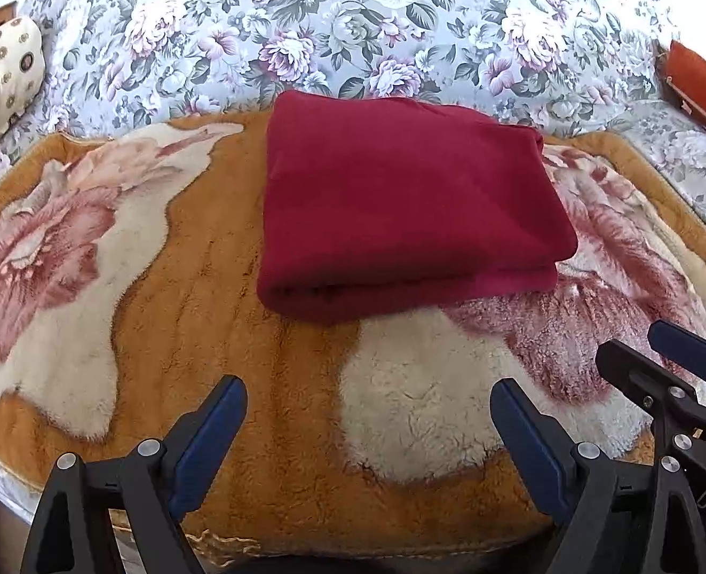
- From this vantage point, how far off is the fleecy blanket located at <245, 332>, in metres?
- Approx. 0.162 metres
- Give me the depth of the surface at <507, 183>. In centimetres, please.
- Approx. 17.2 centimetres
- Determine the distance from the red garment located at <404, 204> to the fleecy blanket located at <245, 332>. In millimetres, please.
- Approx. 104 millimetres
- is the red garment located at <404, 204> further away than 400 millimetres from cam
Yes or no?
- No
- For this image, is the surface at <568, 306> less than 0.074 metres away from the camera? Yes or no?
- No
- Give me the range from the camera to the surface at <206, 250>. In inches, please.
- Approx. 8.0 inches
